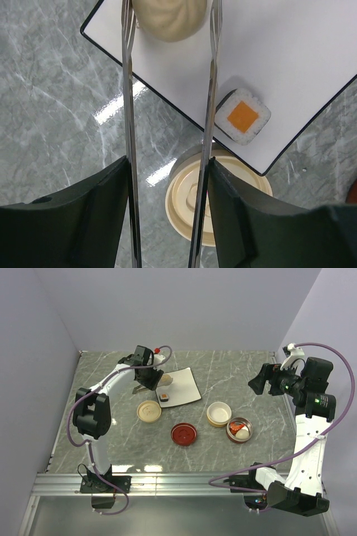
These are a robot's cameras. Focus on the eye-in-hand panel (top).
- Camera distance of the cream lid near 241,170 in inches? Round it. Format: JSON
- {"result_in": 9}
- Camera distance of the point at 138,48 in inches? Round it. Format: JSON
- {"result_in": 8}
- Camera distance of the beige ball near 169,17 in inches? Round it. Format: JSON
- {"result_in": 6}
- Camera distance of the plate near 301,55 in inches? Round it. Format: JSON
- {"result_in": 8}
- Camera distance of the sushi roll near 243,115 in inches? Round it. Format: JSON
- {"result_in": 7}
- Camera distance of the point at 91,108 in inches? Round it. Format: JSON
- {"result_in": 9}
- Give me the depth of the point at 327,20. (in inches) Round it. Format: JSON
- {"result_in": 7}
